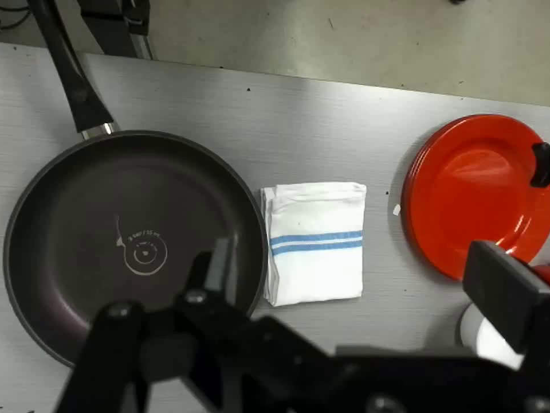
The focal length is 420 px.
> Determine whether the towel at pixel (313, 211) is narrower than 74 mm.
No.
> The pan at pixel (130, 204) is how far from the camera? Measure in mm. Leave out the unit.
552
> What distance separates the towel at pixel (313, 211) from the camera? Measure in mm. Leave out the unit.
569
